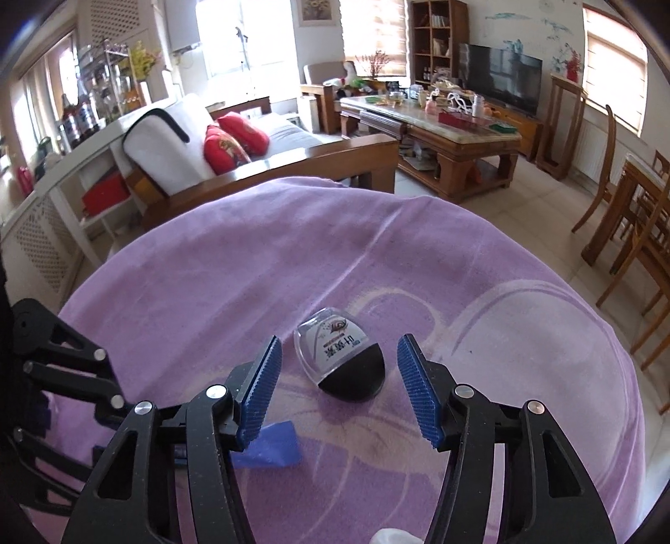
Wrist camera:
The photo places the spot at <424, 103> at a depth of 61.0 inches.
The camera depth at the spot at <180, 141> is 23.1 inches.
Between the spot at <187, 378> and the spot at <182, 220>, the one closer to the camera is the spot at <187, 378>.
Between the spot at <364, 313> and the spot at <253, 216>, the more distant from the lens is the spot at <253, 216>.
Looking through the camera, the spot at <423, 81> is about 113.1 inches away.
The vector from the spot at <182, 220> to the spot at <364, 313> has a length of 8.3 inches.
